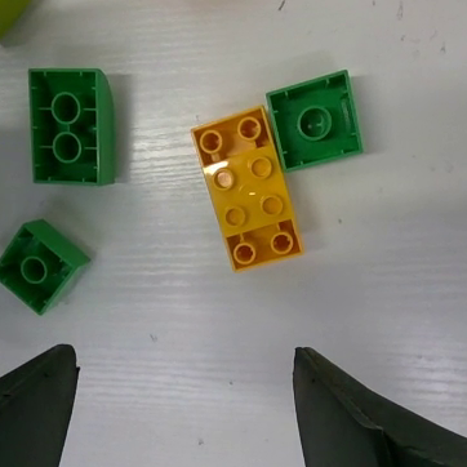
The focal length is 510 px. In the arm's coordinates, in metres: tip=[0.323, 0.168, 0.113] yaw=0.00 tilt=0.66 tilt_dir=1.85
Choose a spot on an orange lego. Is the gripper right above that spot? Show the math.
Orange lego: pixel (235, 145)
Going straight down, the gripper lands at: (234, 286)
Offset right in the image: about 0.002 m
Offset up in the image: about 0.064 m
Image right, in the arm's axes = (cos(yaw), sin(yaw)) = (cos(0.00), sin(0.00)) = (1.000, 0.000)
Image up, in the arm's axes = (-sin(yaw), cos(yaw)) = (0.000, 1.000)
Move = offset right * image right + offset up * image up = 0.002 * (1.000, 0.000) + 0.064 * (0.000, 1.000) = (0.002, 0.064) m
Target = tip + move = (0.323, 0.168) + (0.002, 0.064) = (0.325, 0.232) m
Length of the move = sqrt(0.002^2 + 0.064^2) = 0.064 m
Lined up (within 0.02 m)? 0.064 >= 0.02, so no
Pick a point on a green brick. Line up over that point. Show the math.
Green brick: pixel (71, 102)
Going straight down, the gripper lands at: (234, 286)
Offset right in the image: about -0.070 m
Offset up in the image: about 0.083 m
Image right, in the arm's axes = (cos(yaw), sin(yaw)) = (cos(0.00), sin(0.00)) = (1.000, 0.000)
Image up, in the arm's axes = (-sin(yaw), cos(yaw)) = (0.000, 1.000)
Move = offset right * image right + offset up * image up = -0.070 * (1.000, 0.000) + 0.083 * (0.000, 1.000) = (-0.070, 0.083) m
Target = tip + move = (0.323, 0.168) + (-0.070, 0.083) = (0.253, 0.251) m
Length of the move = sqrt((-0.070)^2 + 0.083^2) = 0.109 m
Already lined up (within 0.02 m)? 0.109 >= 0.02, so no
